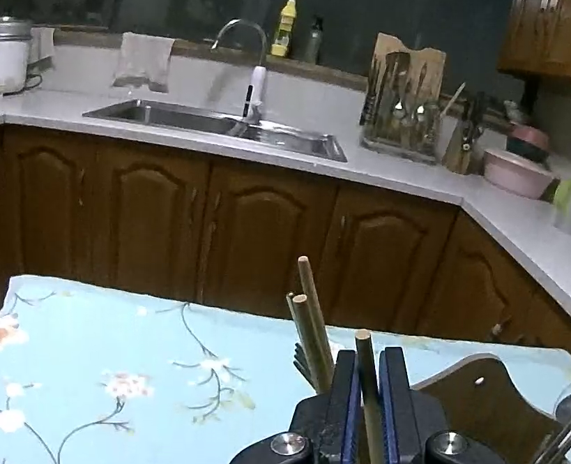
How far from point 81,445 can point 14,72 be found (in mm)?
1584

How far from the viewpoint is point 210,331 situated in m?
0.471

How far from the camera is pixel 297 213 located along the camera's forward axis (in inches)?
47.60

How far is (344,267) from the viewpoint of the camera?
1.267 meters

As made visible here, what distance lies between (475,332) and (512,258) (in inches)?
8.71

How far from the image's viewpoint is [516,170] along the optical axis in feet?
4.665

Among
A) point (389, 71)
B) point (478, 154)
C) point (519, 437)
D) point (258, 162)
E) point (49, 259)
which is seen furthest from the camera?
point (478, 154)

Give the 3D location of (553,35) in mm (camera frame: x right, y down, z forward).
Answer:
(904, -714, 1181)

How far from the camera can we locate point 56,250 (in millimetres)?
1260

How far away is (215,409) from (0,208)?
1194 mm

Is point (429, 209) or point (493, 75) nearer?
point (429, 209)

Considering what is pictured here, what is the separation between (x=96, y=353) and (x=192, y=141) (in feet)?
2.687

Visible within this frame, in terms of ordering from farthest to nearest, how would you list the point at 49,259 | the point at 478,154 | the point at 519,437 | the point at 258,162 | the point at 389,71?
the point at 478,154, the point at 389,71, the point at 49,259, the point at 258,162, the point at 519,437

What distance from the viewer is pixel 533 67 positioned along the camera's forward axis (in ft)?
4.262

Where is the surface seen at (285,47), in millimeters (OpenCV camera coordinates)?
(-21, -706, 1554)

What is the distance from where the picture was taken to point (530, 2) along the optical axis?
1.348m

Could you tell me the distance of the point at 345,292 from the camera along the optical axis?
4.261 ft

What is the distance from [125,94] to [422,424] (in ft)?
5.809

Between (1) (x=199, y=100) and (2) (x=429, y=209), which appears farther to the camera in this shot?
(1) (x=199, y=100)

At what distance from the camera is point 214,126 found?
1.416 metres

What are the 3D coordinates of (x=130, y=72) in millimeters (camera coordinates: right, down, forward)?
(-641, -634, 1572)

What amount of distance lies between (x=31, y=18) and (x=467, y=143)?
6.715 feet
